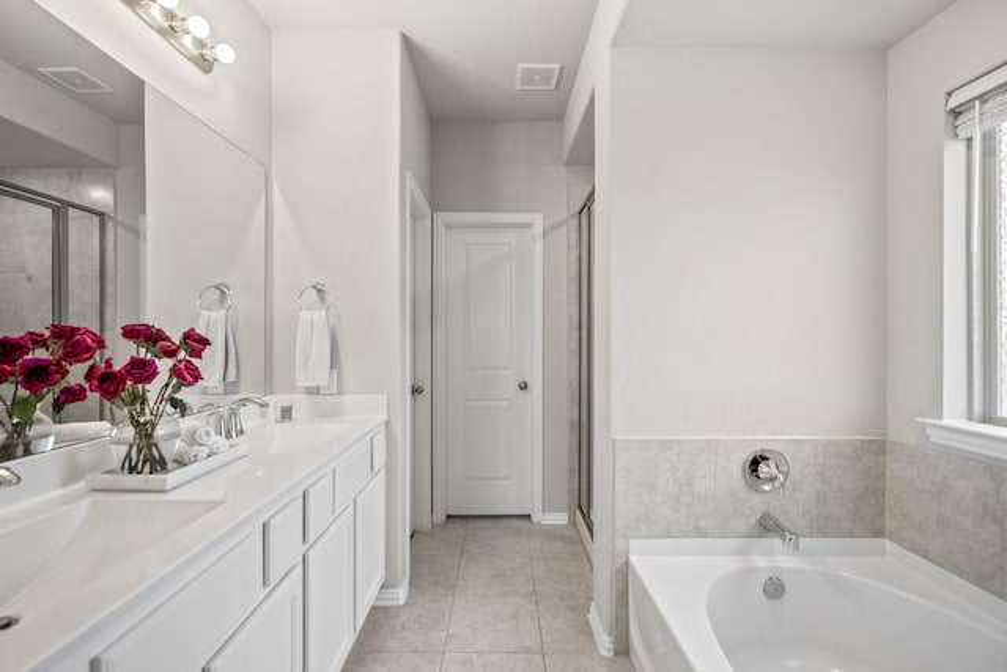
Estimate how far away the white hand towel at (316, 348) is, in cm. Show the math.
Edge pixels: (314, 309), (312, 388)
Physical size ≈ 33.8 cm
Size in pixels = √((314 - 312)² + (388 - 309)²) = 79 px
Focal length ≈ 540 px
Depth = focal length × physical size / size in pixels = 540 × 33.8 / 79 = 231.0 cm
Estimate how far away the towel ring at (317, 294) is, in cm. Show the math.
Edge pixels: (296, 299), (332, 299)
Physical size ≈ 15.9 cm
Size in pixels = 332 - 296 = 36 px
Depth = focal length × physical size / size in pixels = 540 × 15.9 / 36 = 238.5 cm
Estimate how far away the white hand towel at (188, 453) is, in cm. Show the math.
Edge pixels: (174, 449), (209, 456)
Physical size ≈ 9.6 cm
Size in pixels = √((209 - 174)² + (456 - 449)²) = 36 px
Depth = focal length × physical size / size in pixels = 540 × 9.6 / 36 = 144.0 cm
